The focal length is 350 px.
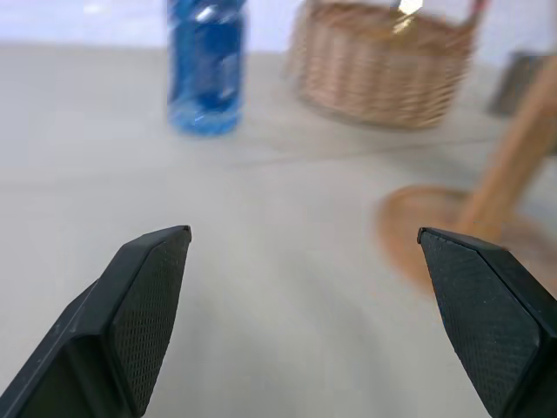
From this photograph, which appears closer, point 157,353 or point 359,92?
point 157,353

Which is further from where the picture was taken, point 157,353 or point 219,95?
point 219,95

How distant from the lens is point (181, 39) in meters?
0.282

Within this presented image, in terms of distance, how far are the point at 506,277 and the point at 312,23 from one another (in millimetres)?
427

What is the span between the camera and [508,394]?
0.210 ft

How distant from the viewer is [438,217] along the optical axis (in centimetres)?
24.1

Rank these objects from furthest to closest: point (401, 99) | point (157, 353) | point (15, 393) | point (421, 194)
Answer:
point (401, 99) → point (421, 194) → point (157, 353) → point (15, 393)

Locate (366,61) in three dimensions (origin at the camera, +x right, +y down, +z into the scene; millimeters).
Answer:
(95, -161, 367)

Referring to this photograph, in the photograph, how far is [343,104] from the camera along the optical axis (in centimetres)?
40.3

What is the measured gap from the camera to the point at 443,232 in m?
0.095

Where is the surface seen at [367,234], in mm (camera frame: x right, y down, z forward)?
(59, 16, 229)

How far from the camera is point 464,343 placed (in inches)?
3.13

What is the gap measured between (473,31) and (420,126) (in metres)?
0.135

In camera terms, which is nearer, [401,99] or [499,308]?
[499,308]

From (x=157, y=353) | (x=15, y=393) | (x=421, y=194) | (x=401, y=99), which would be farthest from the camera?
(x=401, y=99)

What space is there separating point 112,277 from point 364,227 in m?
0.191

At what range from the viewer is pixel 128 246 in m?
0.077

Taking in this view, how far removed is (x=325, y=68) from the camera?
0.407 m

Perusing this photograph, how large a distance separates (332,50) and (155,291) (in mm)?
385

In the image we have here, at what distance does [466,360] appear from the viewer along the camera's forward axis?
78mm

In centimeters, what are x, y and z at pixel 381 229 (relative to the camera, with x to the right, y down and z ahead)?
(7.0, 1.3, 23.3)

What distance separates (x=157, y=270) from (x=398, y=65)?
0.361m
